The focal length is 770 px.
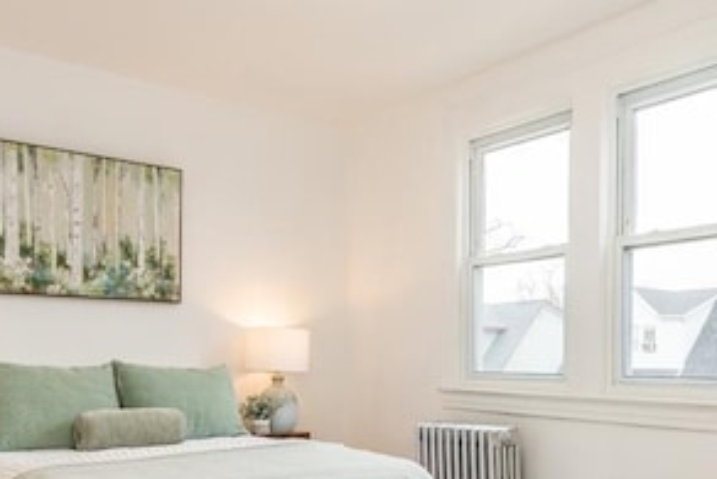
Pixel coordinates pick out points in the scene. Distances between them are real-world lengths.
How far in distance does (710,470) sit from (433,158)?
2.41 metres

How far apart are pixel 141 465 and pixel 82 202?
1906 millimetres

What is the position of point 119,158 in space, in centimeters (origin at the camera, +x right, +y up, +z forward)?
(-131, 42, 445)

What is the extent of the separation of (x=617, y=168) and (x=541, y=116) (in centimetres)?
56

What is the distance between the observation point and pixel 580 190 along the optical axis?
3816mm

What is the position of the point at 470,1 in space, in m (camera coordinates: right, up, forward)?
(0.50, 1.02, 3.53)

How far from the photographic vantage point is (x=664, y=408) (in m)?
3.25

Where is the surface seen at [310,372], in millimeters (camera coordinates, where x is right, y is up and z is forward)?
(-310, -882, 5042)

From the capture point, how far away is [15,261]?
4023mm

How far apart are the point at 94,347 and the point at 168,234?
29.8 inches

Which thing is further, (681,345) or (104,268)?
(104,268)

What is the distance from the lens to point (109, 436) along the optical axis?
10.9 ft

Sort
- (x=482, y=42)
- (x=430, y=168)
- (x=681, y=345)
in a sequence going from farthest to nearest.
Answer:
1. (x=430, y=168)
2. (x=482, y=42)
3. (x=681, y=345)

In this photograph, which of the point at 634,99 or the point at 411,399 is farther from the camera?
the point at 411,399

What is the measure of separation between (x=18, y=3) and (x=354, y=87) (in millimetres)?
1786

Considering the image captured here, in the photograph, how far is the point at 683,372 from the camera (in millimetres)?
3302

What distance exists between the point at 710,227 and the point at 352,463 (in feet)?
5.97

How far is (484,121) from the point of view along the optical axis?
4389 millimetres

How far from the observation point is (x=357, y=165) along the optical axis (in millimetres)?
5324

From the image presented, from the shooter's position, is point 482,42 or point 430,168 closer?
point 482,42

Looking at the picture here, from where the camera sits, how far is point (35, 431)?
334 cm

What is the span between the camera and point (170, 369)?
392 cm

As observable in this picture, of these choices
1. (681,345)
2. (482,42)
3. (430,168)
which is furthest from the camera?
(430,168)
